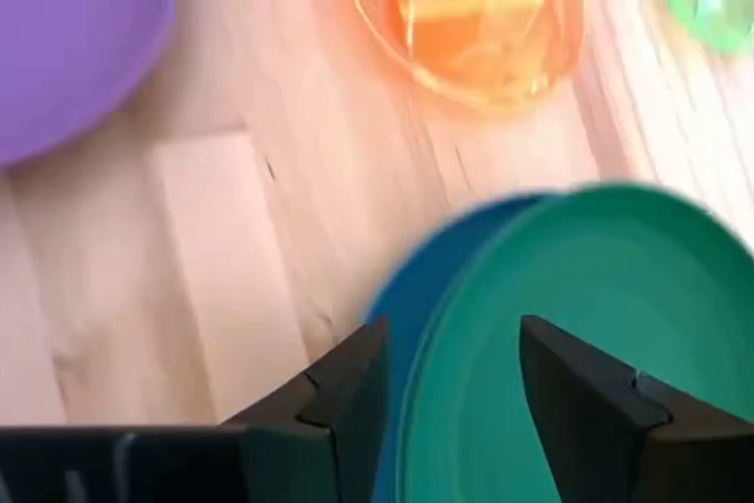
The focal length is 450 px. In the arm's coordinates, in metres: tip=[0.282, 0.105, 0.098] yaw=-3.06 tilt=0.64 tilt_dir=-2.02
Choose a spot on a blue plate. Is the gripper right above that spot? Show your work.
Blue plate: pixel (408, 301)
Spot straight below the gripper: (355, 332)
Error right in the picture ≈ 0.022 m
Error up in the picture ≈ 0.014 m
Picture right, in the arm's axes = (cos(yaw), sin(yaw)) = (cos(-3.06), sin(-3.06)) = (-0.997, -0.082)
Picture up, in the arm's axes = (-sin(yaw), cos(yaw)) = (0.082, -0.997)
Move = error right × picture right + error up × picture up = 0.022 × (-0.997, -0.082) + 0.014 × (0.082, -0.997) = (-0.021, -0.016) m
Target = tip + move = (0.282, 0.105) + (-0.021, -0.016) = (0.261, 0.089) m
Length of the move = √((-0.021)² + (-0.016)²) = 0.026 m
Lined up (within 0.02 m)? 0.026 ≥ 0.02, so no
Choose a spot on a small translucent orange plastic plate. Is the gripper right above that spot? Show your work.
Small translucent orange plastic plate: pixel (488, 50)
Spot straight below the gripper: (355, 332)
Error right in the picture ≈ 0.077 m
Error up in the picture ≈ 0.170 m
Picture right, in the arm's axes = (cos(yaw), sin(yaw)) = (cos(-3.06), sin(-3.06)) = (-0.997, -0.082)
Picture up, in the arm's axes = (-sin(yaw), cos(yaw)) = (0.082, -0.997)
Move = error right × picture right + error up × picture up = 0.077 × (-0.997, -0.082) + 0.170 × (0.082, -0.997) = (-0.063, -0.176) m
Target = tip + move = (0.282, 0.105) + (-0.063, -0.176) = (0.219, -0.071) m
Length of the move = √((-0.063)² + (-0.176)²) = 0.187 m
Lined up (within 0.02 m)? 0.187 ≥ 0.02, so no
